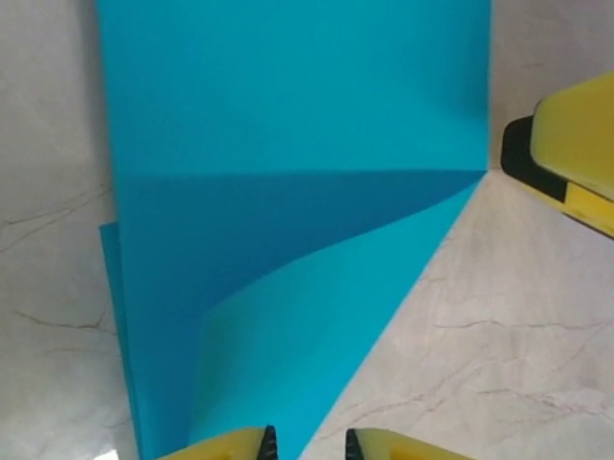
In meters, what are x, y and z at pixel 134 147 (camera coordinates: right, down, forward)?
(-0.036, -0.017, 0.123)

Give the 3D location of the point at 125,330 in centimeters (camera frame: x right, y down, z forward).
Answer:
(-3.9, 2.1, 12.4)

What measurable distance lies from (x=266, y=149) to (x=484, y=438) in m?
0.127

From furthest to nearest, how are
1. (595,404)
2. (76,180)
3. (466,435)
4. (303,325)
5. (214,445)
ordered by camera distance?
(595,404) > (466,435) > (303,325) > (76,180) > (214,445)

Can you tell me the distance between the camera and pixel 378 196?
0.535 feet

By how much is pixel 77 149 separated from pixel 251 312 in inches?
2.16

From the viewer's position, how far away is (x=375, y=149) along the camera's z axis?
0.161 metres

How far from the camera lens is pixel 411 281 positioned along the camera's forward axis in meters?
0.172

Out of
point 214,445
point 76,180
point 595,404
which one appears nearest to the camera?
point 214,445

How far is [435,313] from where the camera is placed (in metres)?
0.179

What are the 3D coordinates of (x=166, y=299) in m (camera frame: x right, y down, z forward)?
(-0.031, 0.015, 0.129)

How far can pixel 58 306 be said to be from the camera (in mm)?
116

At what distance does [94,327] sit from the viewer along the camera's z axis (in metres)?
0.121

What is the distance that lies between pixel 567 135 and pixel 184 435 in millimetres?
109

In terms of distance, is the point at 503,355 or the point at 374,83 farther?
the point at 503,355

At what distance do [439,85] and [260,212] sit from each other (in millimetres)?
71

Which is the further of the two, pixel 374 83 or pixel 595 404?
pixel 595 404

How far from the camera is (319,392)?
0.509 feet

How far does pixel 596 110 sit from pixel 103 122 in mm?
103

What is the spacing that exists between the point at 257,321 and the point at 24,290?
0.054 metres

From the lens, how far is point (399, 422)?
17.3 cm

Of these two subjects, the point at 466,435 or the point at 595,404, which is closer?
the point at 466,435

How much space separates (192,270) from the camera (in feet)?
0.433
